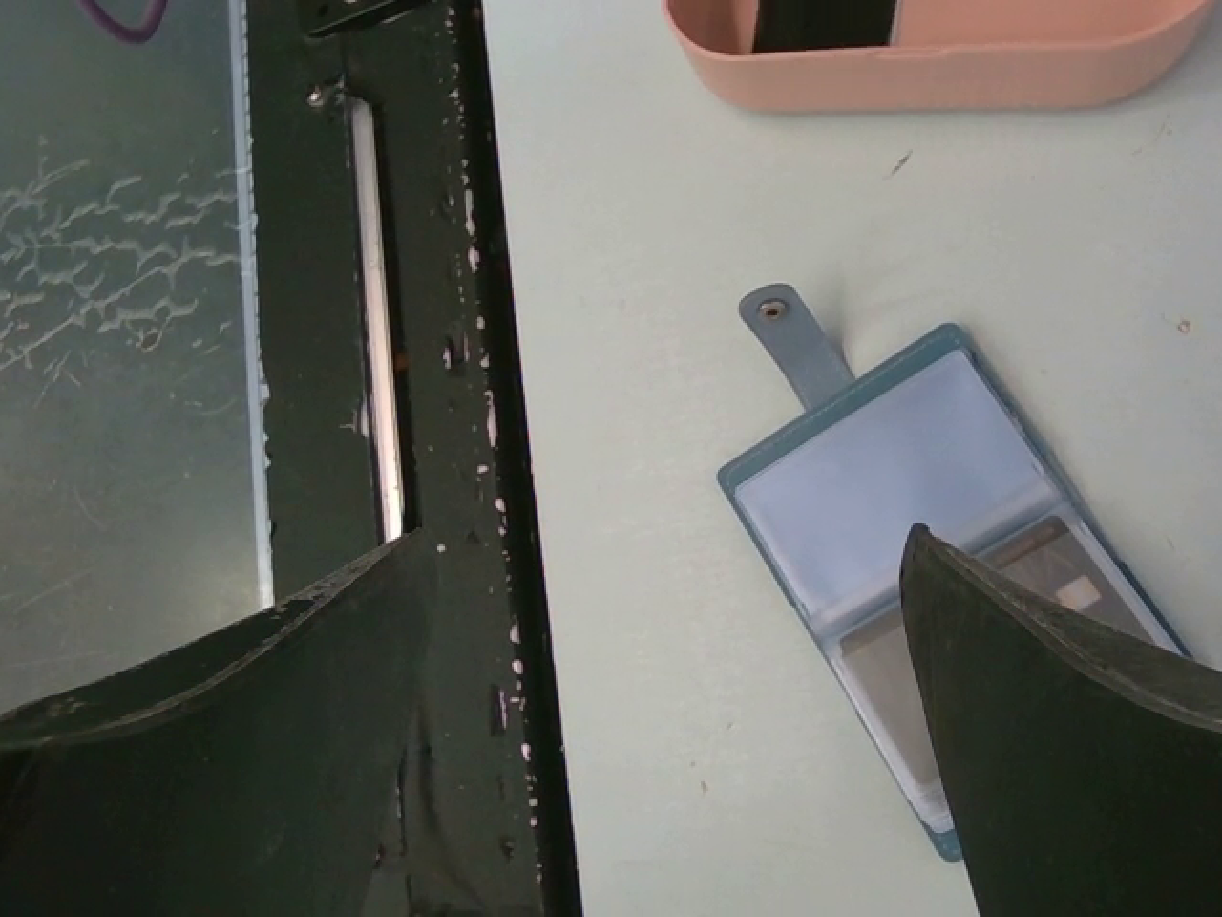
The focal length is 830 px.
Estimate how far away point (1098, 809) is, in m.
0.081
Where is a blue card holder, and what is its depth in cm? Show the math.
Position in the image: (907, 449)
Edge pixels: (799, 614), (1043, 447)
Apparent span = √((1043 - 799)² + (614 - 447)²) = 296 px
True span ≈ 10.2 cm
Distance = focal length · true span / apparent span = 830 · 10.2 / 296 = 28.6 cm
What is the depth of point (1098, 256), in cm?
28.9
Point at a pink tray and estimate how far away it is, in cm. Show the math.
Position in the image: (980, 52)
Edge pixels: (688, 55), (1182, 55)
Apparent span = 1182 - 688 = 494 px
True span ≈ 16.9 cm
Distance = focal length · true span / apparent span = 830 · 16.9 / 494 = 28.4 cm
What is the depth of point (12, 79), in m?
0.474
